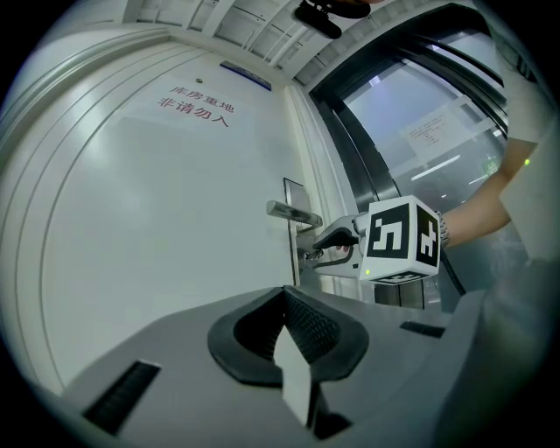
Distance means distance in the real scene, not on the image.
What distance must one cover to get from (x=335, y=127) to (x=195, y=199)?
89.3 centimetres

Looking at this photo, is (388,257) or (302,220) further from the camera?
(302,220)

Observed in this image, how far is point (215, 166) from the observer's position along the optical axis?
218mm

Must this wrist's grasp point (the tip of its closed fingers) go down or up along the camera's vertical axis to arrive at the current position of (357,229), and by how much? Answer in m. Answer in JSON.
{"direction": "up", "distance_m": 0.045}

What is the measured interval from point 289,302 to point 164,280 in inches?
6.11

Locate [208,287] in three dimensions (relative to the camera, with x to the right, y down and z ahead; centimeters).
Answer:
(-9.8, 8.9, 15.7)

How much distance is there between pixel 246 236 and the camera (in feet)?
0.709

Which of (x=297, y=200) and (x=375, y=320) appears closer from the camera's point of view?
(x=375, y=320)

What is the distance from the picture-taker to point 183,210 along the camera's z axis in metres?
0.166

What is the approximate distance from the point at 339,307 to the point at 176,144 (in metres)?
0.312

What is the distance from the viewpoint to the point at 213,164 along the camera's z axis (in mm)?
215

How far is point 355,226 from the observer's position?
0.158m

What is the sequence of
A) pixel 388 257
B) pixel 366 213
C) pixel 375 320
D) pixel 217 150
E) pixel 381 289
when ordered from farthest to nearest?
pixel 381 289 → pixel 217 150 → pixel 366 213 → pixel 388 257 → pixel 375 320

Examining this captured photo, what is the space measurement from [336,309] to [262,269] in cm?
16.4

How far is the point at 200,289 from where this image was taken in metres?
0.150

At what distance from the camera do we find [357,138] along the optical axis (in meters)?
0.657

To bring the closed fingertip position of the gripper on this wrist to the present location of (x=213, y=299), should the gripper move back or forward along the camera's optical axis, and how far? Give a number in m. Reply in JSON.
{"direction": "forward", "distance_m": 0.044}

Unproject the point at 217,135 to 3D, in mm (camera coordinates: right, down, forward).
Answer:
(-136, -189, 238)

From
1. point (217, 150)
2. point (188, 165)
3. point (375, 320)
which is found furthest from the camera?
point (217, 150)

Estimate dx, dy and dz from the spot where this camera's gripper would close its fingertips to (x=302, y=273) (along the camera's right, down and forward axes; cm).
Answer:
(3.6, 5.0, 14.6)

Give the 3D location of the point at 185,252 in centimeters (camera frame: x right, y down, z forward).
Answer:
(-12.7, 4.0, 15.3)

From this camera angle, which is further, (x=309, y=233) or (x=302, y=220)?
(x=309, y=233)

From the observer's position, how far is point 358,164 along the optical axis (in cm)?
58.1

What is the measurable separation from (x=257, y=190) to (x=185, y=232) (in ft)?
0.503

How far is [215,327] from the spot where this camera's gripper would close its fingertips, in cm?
7.2

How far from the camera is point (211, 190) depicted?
20.1cm

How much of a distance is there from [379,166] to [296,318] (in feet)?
2.560
